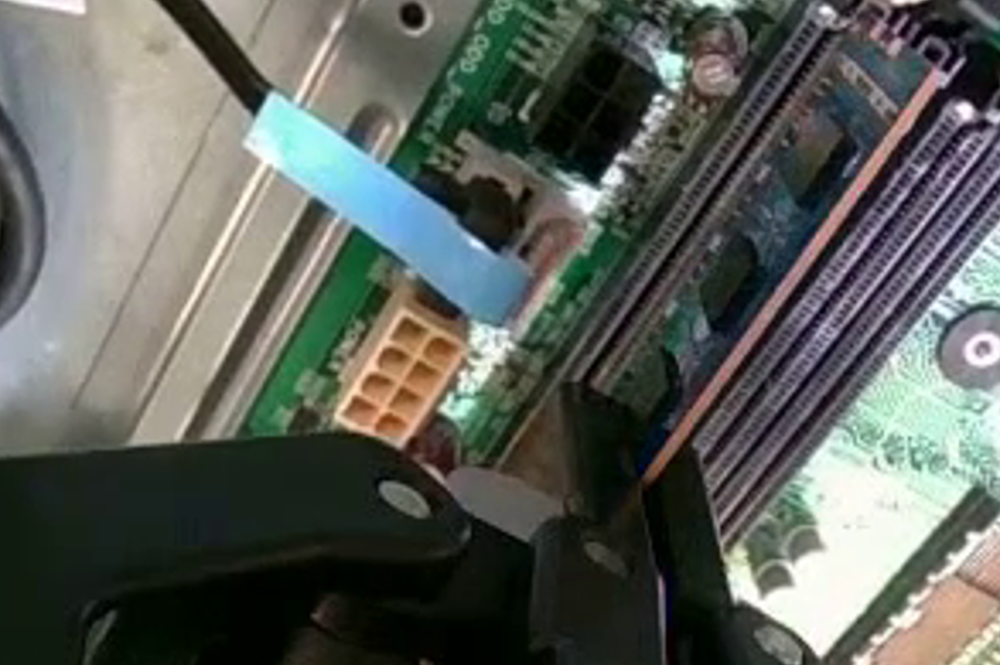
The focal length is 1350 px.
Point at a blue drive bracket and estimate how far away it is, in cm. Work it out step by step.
Location: (482, 281)
Edge pixels: (256, 118), (517, 305)
Span in pixels = sqrt((517 - 256)^2 + (305 - 118)^2) = 321 px
Actual span ≈ 3.6 cm
Depth = focal length * actual span / span in pixels = 1350 * 3.6 / 321 = 15.1 cm
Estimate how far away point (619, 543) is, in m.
0.128
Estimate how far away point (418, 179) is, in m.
0.168
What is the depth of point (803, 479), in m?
0.193
